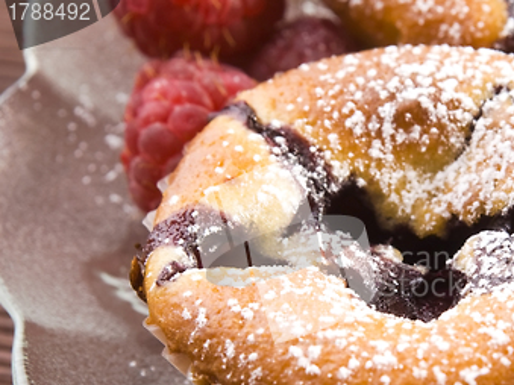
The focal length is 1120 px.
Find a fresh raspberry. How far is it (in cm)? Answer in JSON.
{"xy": [170, 117], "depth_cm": 16.9}
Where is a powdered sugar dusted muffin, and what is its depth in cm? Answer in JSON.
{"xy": [463, 288], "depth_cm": 13.2}
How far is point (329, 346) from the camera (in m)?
0.122
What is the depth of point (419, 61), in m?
0.148
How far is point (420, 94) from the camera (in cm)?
14.3
